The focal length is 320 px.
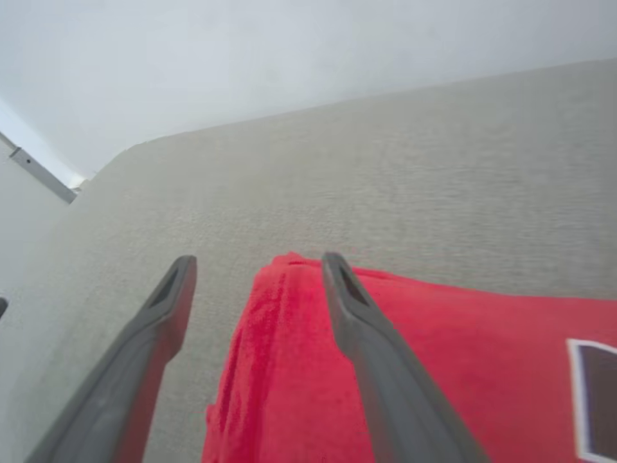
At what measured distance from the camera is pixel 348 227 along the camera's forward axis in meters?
0.248

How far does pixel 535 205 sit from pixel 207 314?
9.21 inches

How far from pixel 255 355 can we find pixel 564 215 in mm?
198

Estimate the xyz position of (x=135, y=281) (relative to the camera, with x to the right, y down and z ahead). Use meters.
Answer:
(-0.168, 0.048, 0.287)

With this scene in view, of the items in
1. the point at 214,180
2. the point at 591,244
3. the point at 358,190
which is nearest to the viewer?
the point at 591,244

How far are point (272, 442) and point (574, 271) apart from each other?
0.180 metres

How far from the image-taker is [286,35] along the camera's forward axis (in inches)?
19.58

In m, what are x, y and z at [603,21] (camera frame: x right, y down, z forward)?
(0.334, -0.238, 0.396)

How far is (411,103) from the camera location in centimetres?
34.9

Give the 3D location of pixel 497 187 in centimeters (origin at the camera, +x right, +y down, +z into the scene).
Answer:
(12.6, -2.9, 23.2)

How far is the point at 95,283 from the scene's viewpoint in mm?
311

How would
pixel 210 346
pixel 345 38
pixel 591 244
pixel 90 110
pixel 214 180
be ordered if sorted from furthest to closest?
pixel 90 110 > pixel 345 38 > pixel 214 180 > pixel 210 346 > pixel 591 244

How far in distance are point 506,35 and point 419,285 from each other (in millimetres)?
411

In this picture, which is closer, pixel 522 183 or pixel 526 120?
pixel 522 183

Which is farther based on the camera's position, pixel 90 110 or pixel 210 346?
pixel 90 110

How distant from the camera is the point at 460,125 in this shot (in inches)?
11.52

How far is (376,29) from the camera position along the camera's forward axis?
18.29 inches

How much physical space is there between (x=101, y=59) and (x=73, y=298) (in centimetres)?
52.9

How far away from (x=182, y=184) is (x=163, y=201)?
32 mm

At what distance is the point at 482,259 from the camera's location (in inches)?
7.83

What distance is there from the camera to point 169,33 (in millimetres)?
532

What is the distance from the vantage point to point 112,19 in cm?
53.6
